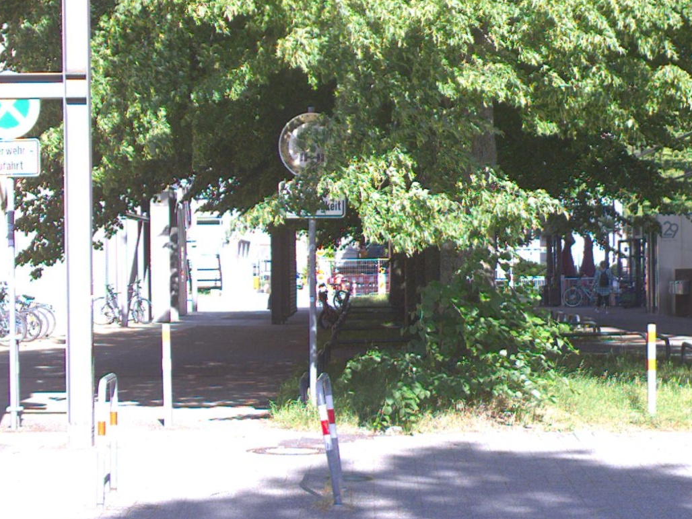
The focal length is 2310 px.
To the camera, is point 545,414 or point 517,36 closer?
point 517,36

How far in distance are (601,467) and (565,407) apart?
128 inches

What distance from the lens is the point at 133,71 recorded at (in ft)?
72.8

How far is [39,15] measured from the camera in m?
26.5

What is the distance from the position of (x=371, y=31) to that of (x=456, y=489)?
11.5ft

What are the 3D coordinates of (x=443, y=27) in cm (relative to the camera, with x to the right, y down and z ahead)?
(74, -174, 1739)

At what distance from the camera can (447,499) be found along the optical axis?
52.2 ft

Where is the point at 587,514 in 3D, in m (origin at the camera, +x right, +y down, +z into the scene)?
(1.60, 1.68, 15.20)

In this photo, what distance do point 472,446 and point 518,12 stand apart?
3740 millimetres

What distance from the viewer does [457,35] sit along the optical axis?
17445mm

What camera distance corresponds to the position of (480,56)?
59.1 feet

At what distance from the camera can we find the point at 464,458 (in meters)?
18.4

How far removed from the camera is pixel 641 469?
57.9 ft

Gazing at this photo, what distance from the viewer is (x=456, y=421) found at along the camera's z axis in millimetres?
20758

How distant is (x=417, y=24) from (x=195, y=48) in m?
4.73

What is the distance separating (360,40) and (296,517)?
14.5 ft

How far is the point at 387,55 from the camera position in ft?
58.0

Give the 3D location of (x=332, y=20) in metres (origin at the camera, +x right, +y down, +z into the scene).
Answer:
(-0.11, -2.00, 19.50)

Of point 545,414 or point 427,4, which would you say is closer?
point 427,4

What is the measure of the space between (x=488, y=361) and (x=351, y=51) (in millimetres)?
4308
